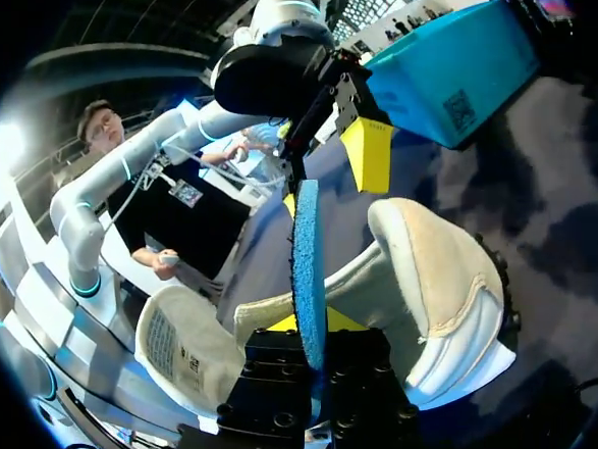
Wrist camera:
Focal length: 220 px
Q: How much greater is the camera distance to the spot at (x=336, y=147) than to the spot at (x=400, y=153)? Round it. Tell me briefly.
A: It's 30 cm deeper.
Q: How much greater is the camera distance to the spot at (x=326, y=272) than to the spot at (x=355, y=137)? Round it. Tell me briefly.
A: It's 17 cm deeper.
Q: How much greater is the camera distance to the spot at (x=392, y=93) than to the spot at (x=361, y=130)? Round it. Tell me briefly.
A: It's 15 cm deeper.
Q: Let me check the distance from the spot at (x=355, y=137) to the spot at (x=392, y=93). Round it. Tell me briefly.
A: Somewhere around 23 cm.
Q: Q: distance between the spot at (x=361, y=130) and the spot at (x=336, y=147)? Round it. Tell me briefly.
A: About 54 cm.
